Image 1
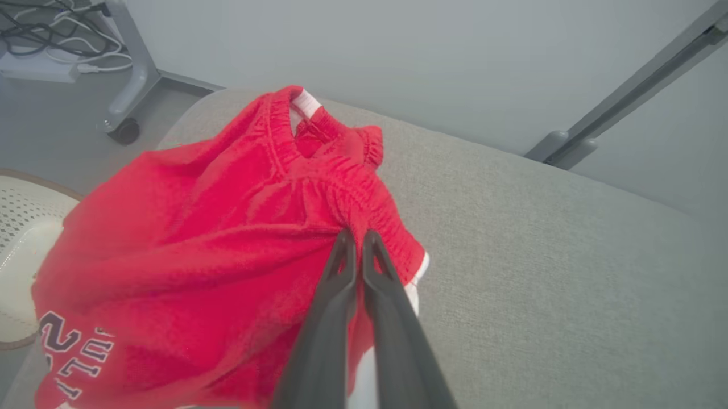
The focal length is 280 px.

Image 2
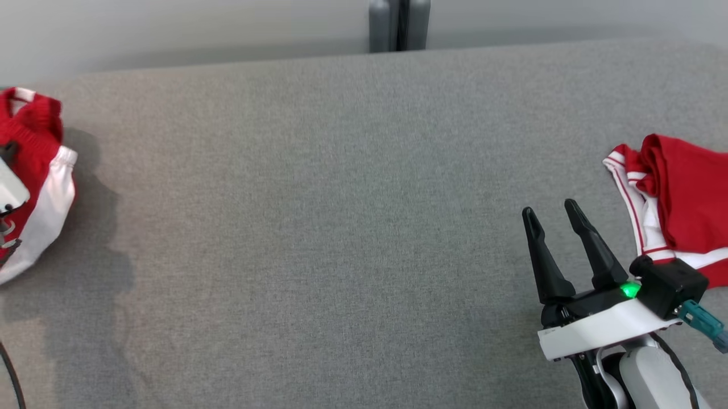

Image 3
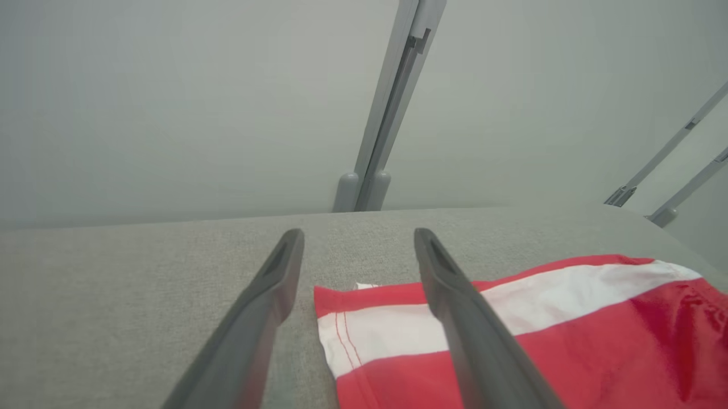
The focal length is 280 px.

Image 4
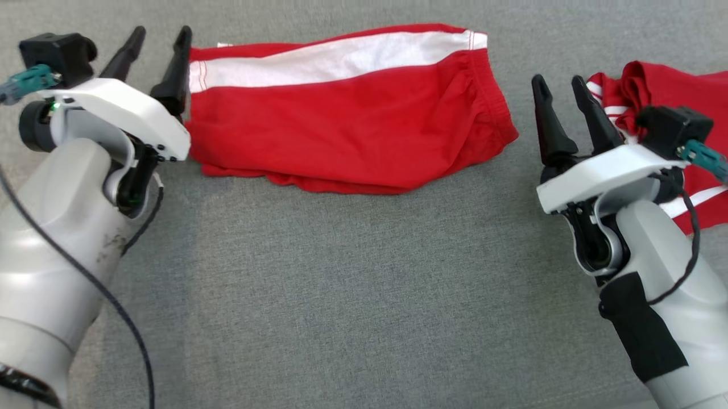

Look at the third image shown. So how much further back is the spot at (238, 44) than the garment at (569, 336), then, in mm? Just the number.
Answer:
133
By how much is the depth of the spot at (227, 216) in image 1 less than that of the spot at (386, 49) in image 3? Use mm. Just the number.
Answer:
206
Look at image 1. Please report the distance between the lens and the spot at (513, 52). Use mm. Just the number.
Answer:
439
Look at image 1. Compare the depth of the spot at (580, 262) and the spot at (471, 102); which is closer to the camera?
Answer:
spot at (580, 262)
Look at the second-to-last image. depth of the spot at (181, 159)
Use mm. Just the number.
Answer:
400
